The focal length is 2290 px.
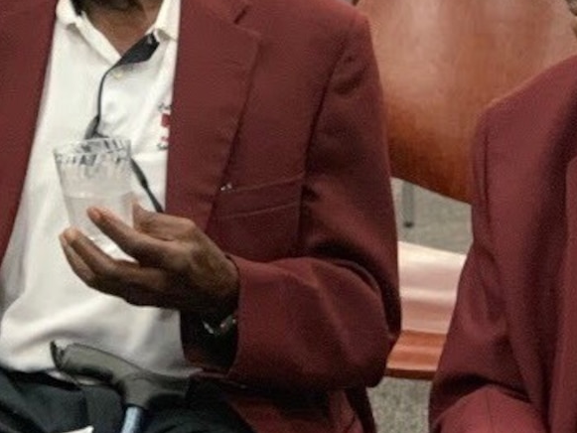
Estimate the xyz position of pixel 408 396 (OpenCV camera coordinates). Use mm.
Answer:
(227, 342, 4367)

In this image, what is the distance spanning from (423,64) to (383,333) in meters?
0.94

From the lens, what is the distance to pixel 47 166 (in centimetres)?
266

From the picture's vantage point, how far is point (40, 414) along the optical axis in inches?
103

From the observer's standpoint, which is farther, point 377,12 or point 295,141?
point 377,12

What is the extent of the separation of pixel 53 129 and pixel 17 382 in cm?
30

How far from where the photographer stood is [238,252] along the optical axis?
264 centimetres

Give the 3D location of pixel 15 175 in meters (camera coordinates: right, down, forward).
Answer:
(-0.31, -0.05, 2.63)

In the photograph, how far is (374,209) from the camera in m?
2.68

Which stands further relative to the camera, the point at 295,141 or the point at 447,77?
the point at 447,77

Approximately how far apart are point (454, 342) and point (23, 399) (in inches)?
20.5

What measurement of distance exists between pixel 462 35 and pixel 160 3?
90cm

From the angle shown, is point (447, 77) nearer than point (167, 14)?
No

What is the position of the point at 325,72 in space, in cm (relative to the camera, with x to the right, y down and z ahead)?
(4, -17, 268)

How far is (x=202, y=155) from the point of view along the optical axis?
262cm

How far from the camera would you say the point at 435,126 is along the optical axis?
137 inches

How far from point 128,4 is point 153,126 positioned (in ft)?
0.51

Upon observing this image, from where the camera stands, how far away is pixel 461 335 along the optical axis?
2.46 m

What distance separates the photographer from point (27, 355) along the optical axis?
2.66m

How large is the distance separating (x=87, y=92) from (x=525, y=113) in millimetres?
535

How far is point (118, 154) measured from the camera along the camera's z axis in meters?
2.40
